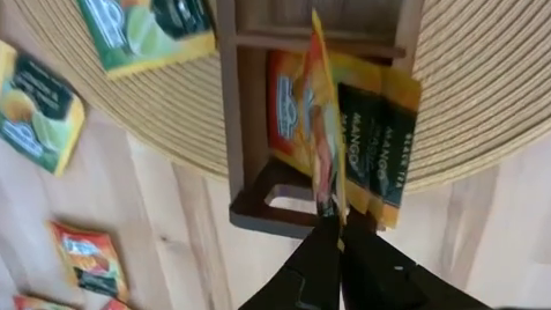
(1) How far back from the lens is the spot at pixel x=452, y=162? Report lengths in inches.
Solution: 7.8 in.
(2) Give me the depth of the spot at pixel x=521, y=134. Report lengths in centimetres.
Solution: Around 18.0 cm.
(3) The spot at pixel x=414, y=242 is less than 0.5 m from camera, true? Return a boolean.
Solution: True
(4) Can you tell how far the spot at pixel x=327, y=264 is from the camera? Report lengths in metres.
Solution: Around 0.075 m.
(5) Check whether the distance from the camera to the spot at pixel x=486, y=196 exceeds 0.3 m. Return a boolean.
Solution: False
